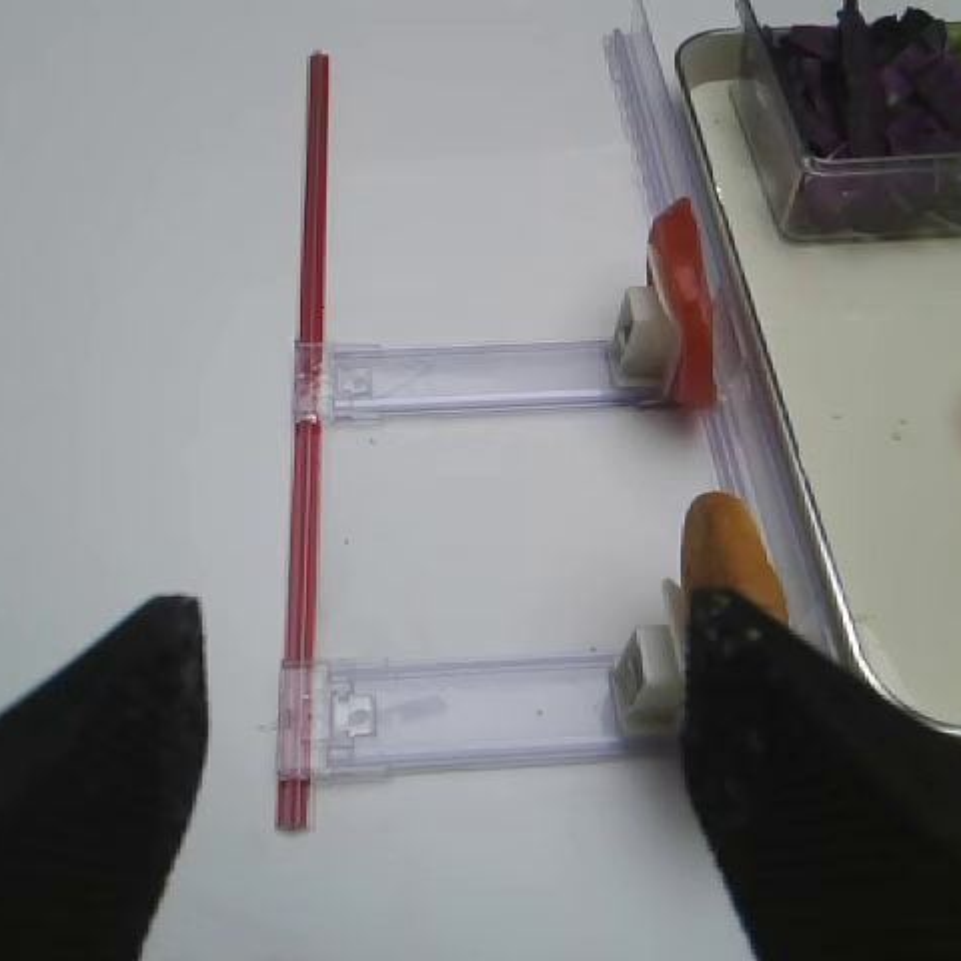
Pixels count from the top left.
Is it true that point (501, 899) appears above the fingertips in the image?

No

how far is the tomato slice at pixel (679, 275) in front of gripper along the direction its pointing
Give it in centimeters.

25.7 cm

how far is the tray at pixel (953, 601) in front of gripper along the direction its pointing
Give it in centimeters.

20.4 cm

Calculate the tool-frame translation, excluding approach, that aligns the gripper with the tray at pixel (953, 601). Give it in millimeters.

Right by 186 mm and down by 115 mm

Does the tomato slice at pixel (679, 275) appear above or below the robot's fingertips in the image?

Above

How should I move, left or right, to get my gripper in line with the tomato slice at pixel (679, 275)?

Right

